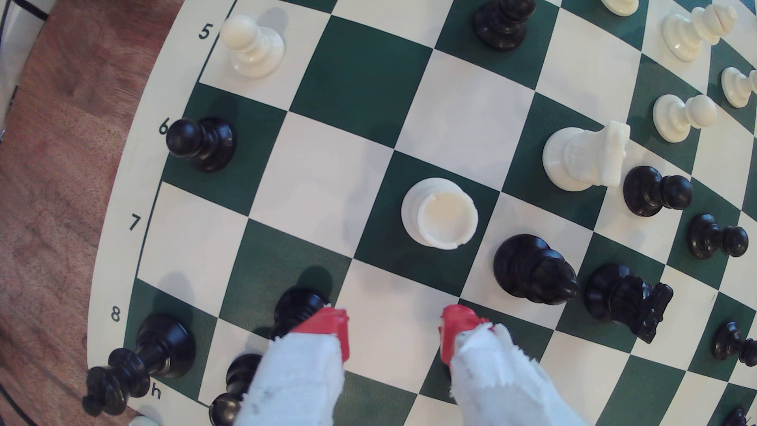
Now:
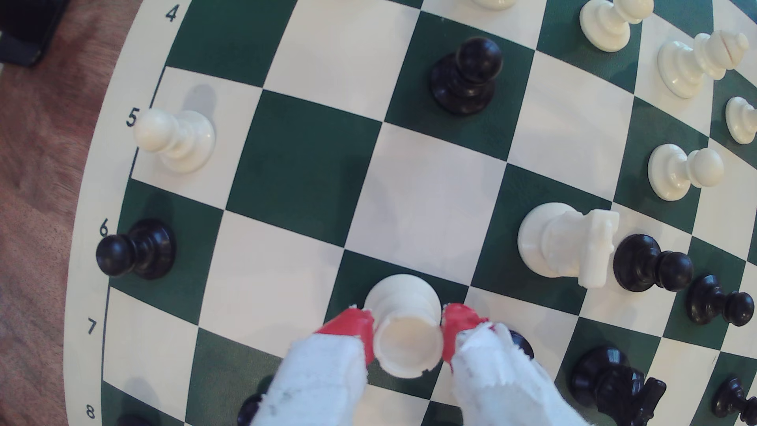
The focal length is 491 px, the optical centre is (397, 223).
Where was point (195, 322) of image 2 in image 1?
[246, 213]
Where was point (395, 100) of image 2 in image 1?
[444, 33]
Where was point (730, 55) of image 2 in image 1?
[722, 25]
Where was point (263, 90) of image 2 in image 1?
[331, 16]
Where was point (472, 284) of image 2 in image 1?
[503, 190]
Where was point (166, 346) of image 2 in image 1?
[212, 238]
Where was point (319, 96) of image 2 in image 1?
[381, 24]
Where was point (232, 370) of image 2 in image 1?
[276, 262]
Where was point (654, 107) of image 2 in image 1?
[658, 64]
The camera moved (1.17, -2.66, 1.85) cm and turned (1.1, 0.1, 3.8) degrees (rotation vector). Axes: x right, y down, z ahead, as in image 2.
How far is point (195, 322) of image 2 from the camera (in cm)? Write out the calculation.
In image 1: (246, 213)
Lens distortion: too large to triangulate
Depth ≈ 13.2 cm
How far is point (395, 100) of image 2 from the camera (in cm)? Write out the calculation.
In image 1: (444, 33)
Lens distortion: too large to triangulate
Depth ≈ 13.2 cm
